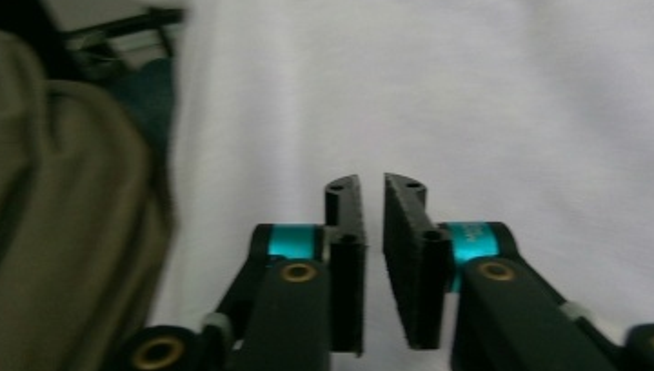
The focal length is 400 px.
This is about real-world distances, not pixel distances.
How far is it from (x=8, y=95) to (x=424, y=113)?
25.3 centimetres

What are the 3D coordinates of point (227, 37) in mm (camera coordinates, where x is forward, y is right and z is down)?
(231, -57, -86)

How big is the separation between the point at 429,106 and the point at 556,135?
53 millimetres

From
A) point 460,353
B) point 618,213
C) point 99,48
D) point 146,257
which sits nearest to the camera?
point 460,353

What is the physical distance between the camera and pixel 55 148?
0.240 metres

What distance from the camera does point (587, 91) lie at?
170 mm

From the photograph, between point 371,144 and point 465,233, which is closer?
point 465,233

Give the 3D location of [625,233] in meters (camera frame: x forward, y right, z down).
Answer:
(0.136, 0.105, 0.017)

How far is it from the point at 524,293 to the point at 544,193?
102mm

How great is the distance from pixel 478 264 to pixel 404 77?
0.449 feet

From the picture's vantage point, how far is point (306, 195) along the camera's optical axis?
0.168m

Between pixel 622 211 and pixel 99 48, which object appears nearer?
pixel 622 211

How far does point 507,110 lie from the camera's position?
0.170 metres

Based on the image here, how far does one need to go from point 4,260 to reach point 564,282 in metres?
0.256

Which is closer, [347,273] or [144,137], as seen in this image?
[347,273]

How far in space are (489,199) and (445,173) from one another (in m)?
0.020

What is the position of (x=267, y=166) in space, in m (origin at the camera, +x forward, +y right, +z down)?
(0.177, -0.026, -0.008)

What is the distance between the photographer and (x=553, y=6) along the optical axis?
201 mm

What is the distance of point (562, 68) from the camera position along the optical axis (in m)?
0.178

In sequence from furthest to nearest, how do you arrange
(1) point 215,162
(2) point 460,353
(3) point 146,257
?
(3) point 146,257 → (1) point 215,162 → (2) point 460,353

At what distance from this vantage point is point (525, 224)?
0.478 feet

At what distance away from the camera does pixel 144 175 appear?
278 mm

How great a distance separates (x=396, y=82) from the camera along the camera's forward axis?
189 millimetres
